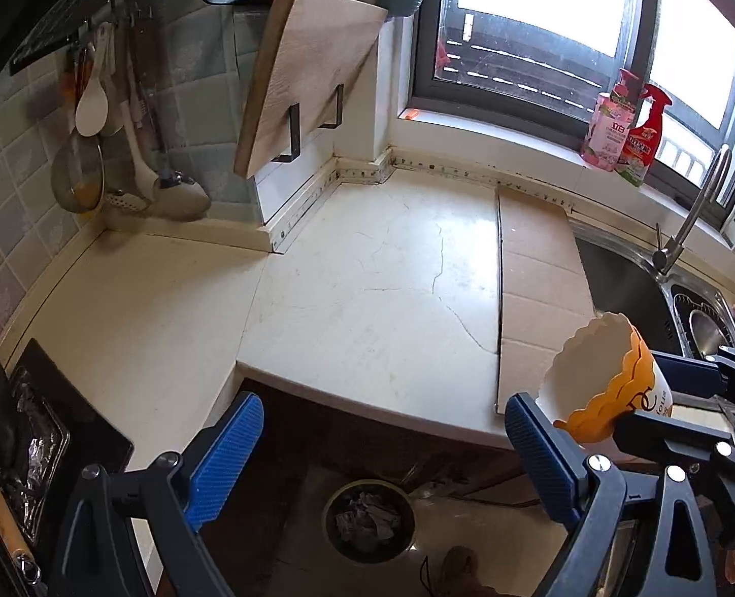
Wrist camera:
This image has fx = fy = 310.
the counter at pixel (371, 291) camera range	0.41 metres
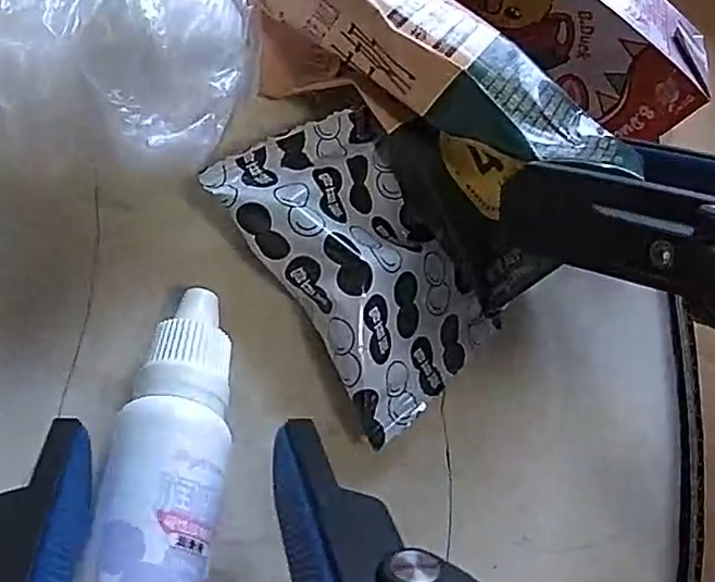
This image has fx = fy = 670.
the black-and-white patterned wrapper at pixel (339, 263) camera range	0.15 metres
